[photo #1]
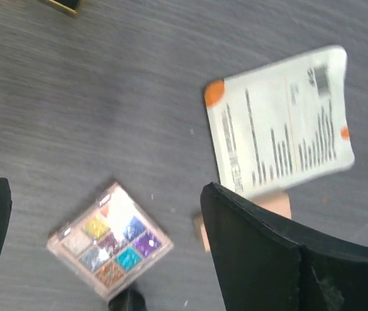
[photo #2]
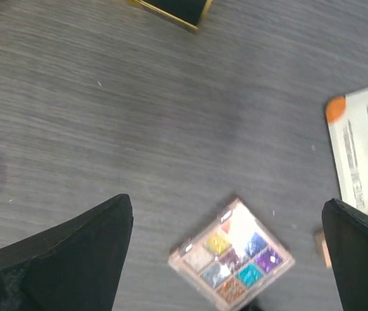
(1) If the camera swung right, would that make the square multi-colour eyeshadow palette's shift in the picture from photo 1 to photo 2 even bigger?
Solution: no
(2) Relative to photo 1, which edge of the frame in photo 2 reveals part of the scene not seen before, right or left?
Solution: left
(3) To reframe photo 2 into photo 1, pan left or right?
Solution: right
